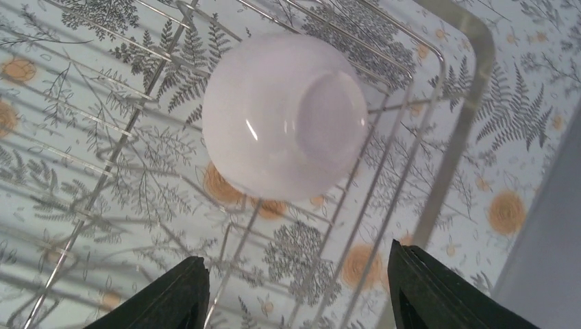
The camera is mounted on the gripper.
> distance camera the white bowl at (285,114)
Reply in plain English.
The distance between the lens and the white bowl at (285,114) is 14.7 cm.
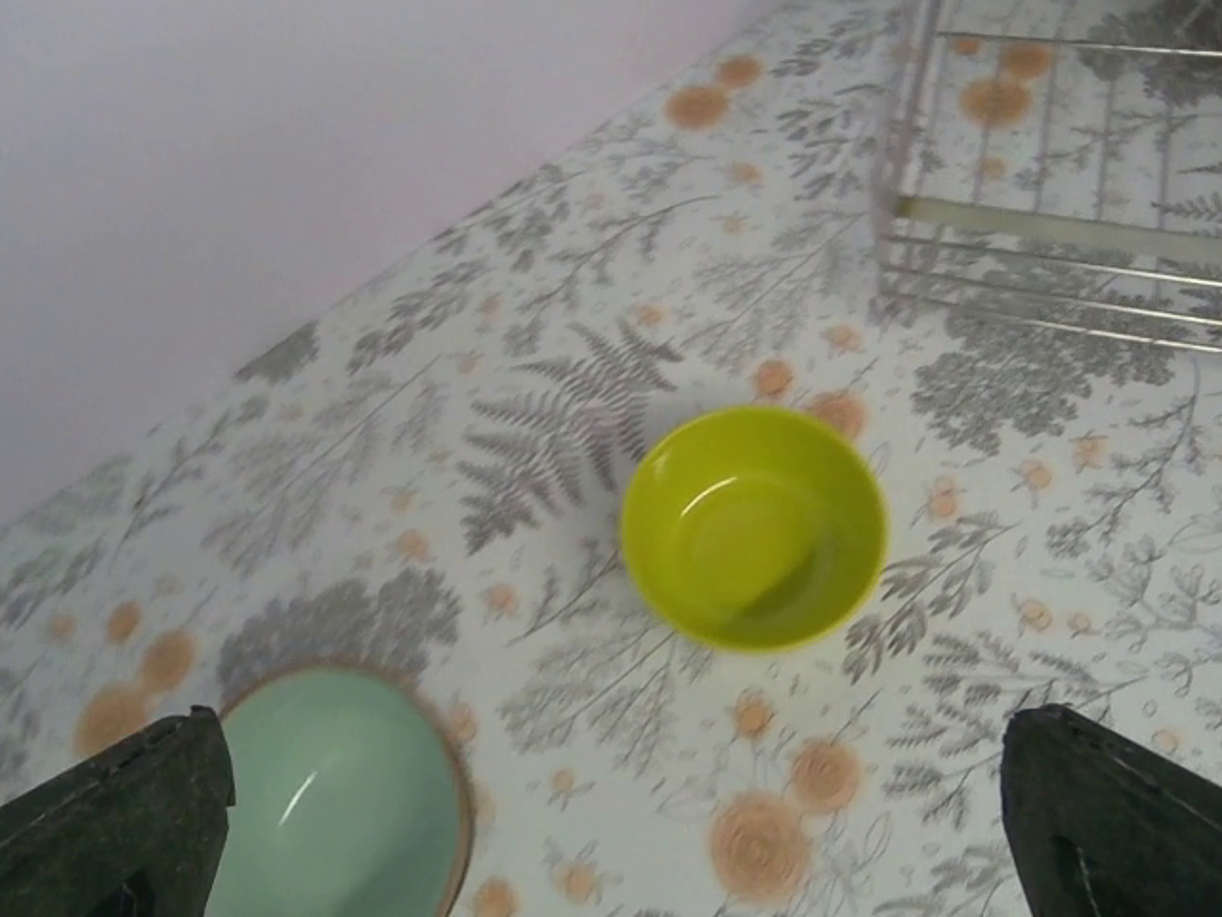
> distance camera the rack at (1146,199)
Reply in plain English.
The distance between the lens and the rack at (1146,199) is 45.0 cm.
